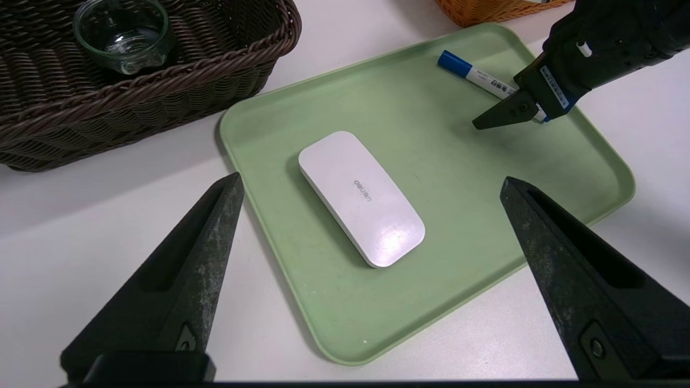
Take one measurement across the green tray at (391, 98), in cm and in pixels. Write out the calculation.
Actual span ≈ 26.9 cm
Edge pixels: (354, 65), (490, 285)
Apparent span = √((490 − 354)² + (285 − 65)²) = 259 px
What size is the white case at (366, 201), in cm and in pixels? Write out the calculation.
Actual span ≈ 12.8 cm
Edge pixels: (321, 140), (404, 254)
Apparent span = √((404 − 321)² + (254 − 140)²) = 141 px
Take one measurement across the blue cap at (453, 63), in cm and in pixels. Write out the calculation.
Actual span ≈ 3.7 cm
Edge pixels: (440, 56), (468, 72)
Apparent span = √((468 − 440)² + (72 − 56)²) = 32 px
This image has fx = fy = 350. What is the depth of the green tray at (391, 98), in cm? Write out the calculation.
Distance = focal length × actual span ÷ apparent span = 350 × 26.9 ÷ 259 = 36.4 cm
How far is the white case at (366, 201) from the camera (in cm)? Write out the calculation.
Distance = focal length × actual span ÷ apparent span = 350 × 12.8 ÷ 141 = 31.8 cm
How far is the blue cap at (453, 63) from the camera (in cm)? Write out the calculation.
Distance = focal length × actual span ÷ apparent span = 350 × 3.7 ÷ 32 = 40.5 cm
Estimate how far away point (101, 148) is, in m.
0.31
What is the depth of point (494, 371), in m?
0.29
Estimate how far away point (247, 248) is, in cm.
30.6
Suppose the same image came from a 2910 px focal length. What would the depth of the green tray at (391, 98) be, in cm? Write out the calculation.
Distance = focal length × actual span ÷ apparent span = 2910 × 26.9 ÷ 259 = 302.2 cm
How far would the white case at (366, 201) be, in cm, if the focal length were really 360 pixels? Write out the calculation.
Distance = focal length × actual span ÷ apparent span = 360 × 12.8 ÷ 141 = 32.7 cm
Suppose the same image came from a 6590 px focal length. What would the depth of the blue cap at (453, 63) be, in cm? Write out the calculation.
Distance = focal length × actual span ÷ apparent span = 6590 × 3.7 ÷ 32 = 762.0 cm
